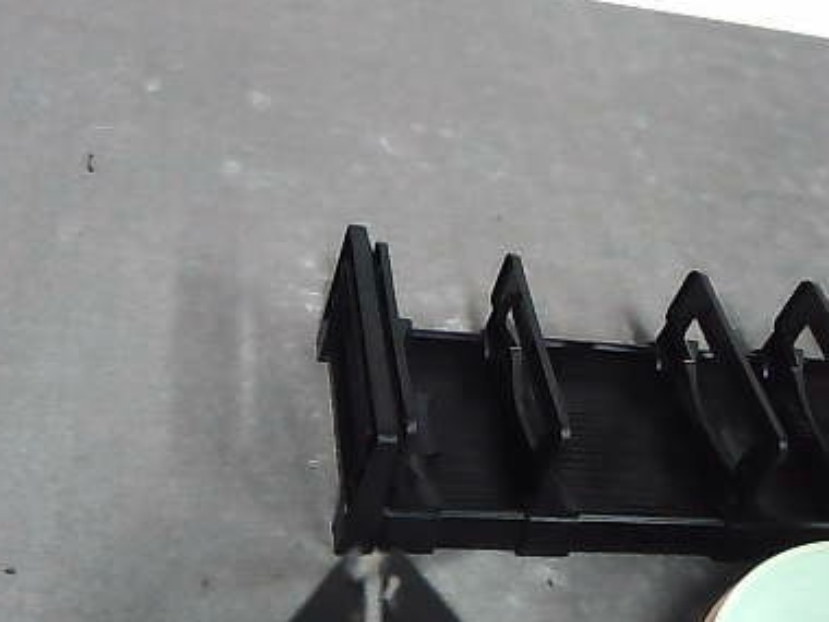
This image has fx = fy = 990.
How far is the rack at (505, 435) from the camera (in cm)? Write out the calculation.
Physical size ≈ 12.9 cm
Opposite edges: (685, 552), (690, 273)
Size in pixels = √((690 - 685)² + (552 - 273)²) = 279 px
Depth = focal length · physical size / size in pixels = 990 · 12.9 / 279 = 45.8 cm
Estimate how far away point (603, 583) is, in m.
0.425
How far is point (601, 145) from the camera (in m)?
0.658
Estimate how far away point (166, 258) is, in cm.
50.0
